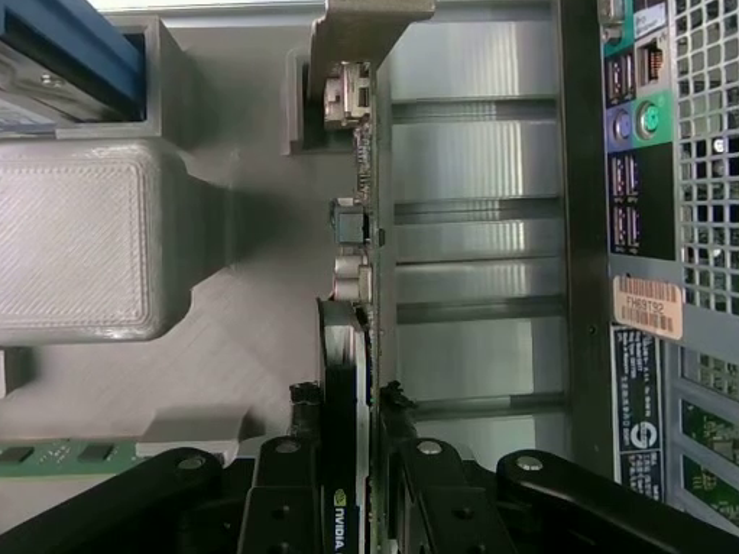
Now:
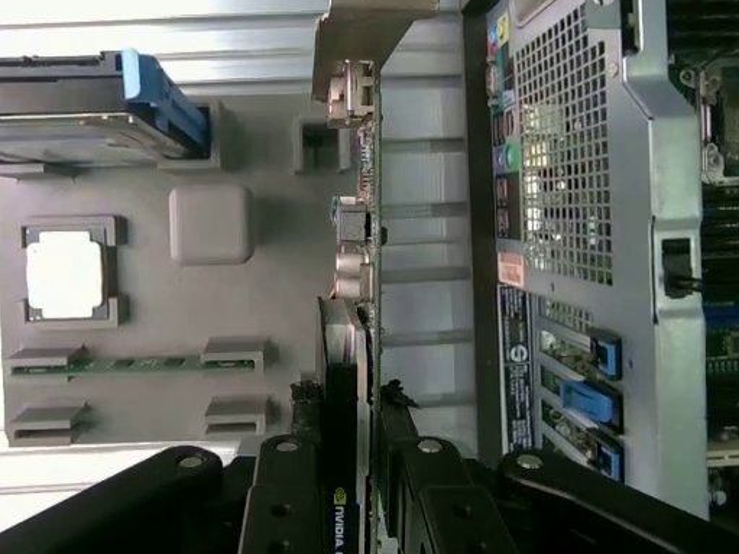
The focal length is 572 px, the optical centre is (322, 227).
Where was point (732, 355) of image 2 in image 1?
out of view
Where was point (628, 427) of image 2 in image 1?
out of view
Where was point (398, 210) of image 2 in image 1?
[446, 209]
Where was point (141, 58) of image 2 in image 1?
out of view
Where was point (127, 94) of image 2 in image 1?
out of view
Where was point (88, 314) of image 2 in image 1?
out of view
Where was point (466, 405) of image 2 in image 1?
hidden
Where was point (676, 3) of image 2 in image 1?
out of view
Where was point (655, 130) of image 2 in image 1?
out of view
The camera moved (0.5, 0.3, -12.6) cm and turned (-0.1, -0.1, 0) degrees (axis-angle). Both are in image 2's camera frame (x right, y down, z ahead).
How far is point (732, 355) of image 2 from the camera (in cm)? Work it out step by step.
In image 1: out of view, so can't triangulate
Depth by eye ≈ 34.3 cm
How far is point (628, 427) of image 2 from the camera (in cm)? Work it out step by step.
In image 1: out of view, so can't triangulate
Depth by eye ≈ 20.6 cm
